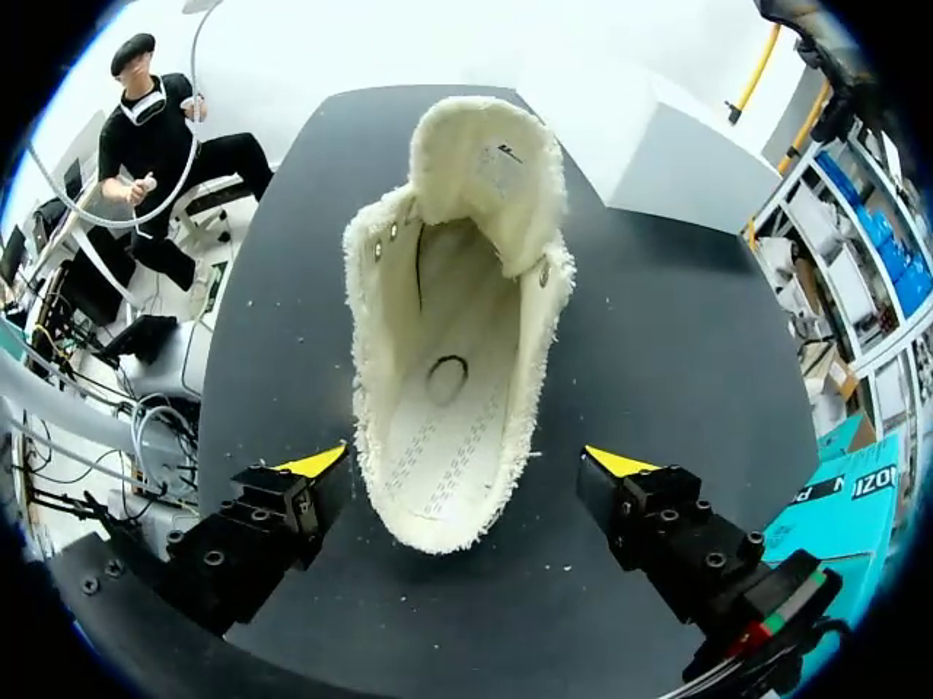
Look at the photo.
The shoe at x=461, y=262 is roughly 8 centimetres across.
